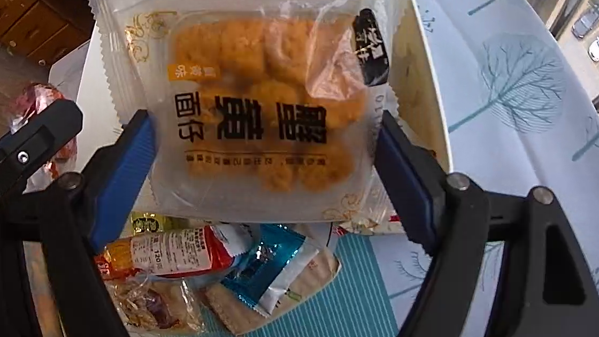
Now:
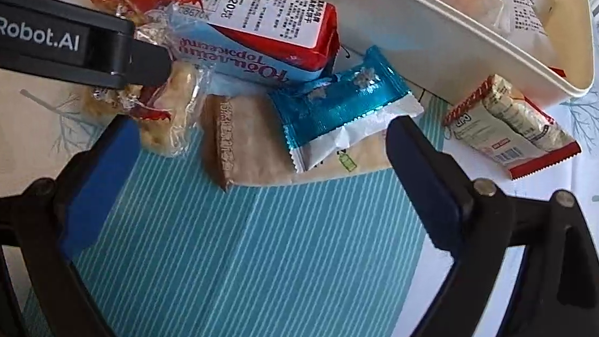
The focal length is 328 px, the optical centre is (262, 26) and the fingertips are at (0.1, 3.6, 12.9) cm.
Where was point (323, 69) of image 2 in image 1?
[236, 260]
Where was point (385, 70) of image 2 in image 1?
[282, 231]
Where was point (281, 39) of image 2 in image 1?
[192, 270]
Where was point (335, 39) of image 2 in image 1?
[222, 250]
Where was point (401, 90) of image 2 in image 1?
[300, 238]
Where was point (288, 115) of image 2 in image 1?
[240, 289]
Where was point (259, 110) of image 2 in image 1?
[225, 290]
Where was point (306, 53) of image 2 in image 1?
[211, 270]
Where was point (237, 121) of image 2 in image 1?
[220, 300]
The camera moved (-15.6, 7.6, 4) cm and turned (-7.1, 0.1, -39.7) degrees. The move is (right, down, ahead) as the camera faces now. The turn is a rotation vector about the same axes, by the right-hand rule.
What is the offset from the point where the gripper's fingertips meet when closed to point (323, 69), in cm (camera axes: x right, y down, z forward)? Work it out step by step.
In image 1: (236, 260)
Lens distortion: too large to triangulate
Estimated depth ≈ 18.1 cm
Right of the camera = (x − centre x) × depth / focal length = (323 − 262) × 18.1 / 328 = 3.4 cm
Down from the camera = (y − centre y) × depth / focal length = (69 − 26) × 18.1 / 328 = 2.4 cm
From the fingertips = (right, down, depth) − fingertips = (3.4, 2.4, 18.1) − (0.1, 3.6, 12.9) = (3.3, -1.2, 5.2) cm
If I closed now, would that point be between the fingertips? no
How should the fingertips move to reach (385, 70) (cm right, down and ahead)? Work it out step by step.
In image 1: (282, 231)
Lens distortion: too large to triangulate
Estimated depth ≈ 18.6 cm
Right of the camera ≈ 7.4 cm
Down from the camera ≈ 2.7 cm
From the fingertips = (right, down, depth) − fingertips = (7.4, 2.7, 18.6) − (0.1, 3.6, 12.9) = (7.3, -0.9, 5.7) cm
If I closed now, would that point be between the fingertips? no
